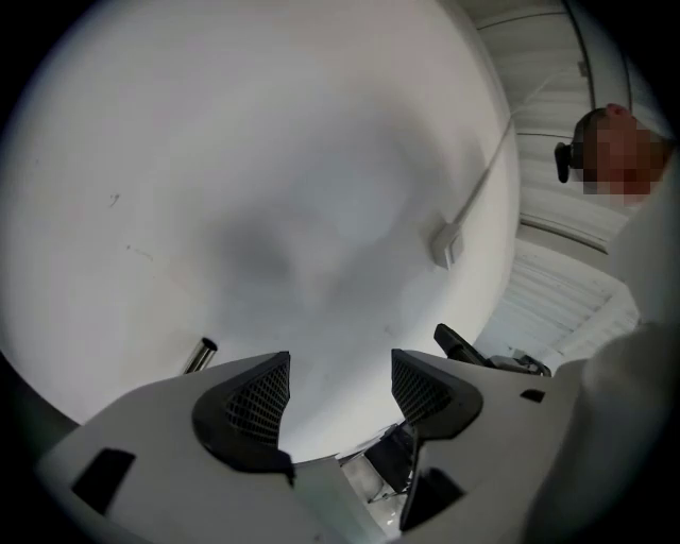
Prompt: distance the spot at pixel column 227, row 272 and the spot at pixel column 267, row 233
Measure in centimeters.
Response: 7.8 centimeters

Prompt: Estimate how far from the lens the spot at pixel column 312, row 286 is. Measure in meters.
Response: 0.264 meters

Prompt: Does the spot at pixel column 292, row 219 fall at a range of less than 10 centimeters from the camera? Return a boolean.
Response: false

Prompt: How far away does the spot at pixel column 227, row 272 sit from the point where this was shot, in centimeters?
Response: 19.5 centimeters

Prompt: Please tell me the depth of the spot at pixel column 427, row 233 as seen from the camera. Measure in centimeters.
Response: 35.1 centimeters

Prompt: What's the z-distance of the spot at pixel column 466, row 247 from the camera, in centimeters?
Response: 48.2 centimeters

